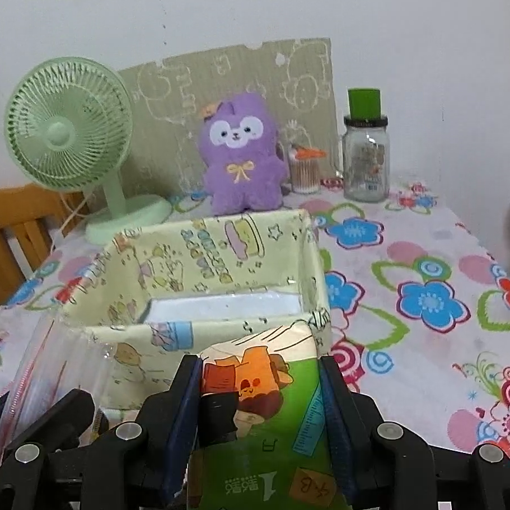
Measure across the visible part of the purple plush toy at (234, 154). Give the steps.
True size: about 12.2 cm
Edge pixels: (203, 159), (275, 148)
Apparent size = sqrt((275 - 203)^2 + (159 - 148)^2) = 73 px
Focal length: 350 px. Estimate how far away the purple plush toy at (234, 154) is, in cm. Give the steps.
Depth = focal length * true size / apparent size = 350 * 12.2 / 73 = 58.5 cm
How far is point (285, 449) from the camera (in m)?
0.09
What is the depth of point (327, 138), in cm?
62.2
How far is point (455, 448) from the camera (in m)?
0.20
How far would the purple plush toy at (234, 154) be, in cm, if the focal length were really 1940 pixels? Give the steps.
Depth = focal length * true size / apparent size = 1940 * 12.2 / 73 = 324.2 cm
